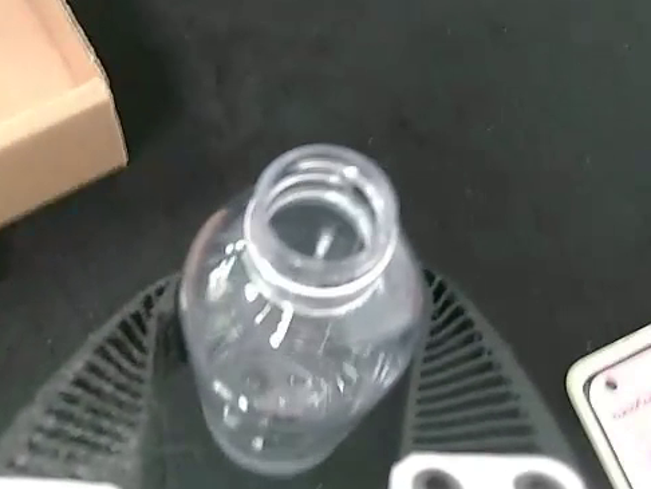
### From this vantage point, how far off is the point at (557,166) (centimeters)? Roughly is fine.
~25 centimeters

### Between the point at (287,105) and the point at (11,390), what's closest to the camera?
the point at (11,390)

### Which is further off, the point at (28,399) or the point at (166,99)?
the point at (166,99)

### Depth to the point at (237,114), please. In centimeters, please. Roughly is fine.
~24 centimeters

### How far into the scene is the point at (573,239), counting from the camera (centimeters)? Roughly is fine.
~25 centimeters

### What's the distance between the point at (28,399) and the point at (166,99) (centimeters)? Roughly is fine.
~12 centimeters

